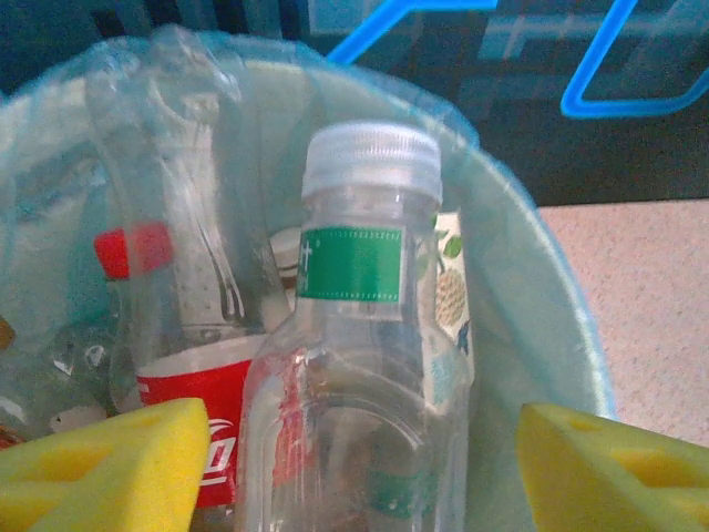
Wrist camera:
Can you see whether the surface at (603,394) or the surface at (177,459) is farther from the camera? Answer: surface at (603,394)
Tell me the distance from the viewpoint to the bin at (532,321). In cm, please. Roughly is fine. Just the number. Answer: 15
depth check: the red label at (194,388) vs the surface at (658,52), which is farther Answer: surface at (658,52)
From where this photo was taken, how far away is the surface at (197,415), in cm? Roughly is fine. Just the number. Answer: 9
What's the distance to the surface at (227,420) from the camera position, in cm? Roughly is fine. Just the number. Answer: 14
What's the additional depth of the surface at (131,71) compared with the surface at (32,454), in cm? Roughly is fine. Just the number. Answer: 12
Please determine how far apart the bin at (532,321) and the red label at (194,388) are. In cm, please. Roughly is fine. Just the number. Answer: 12
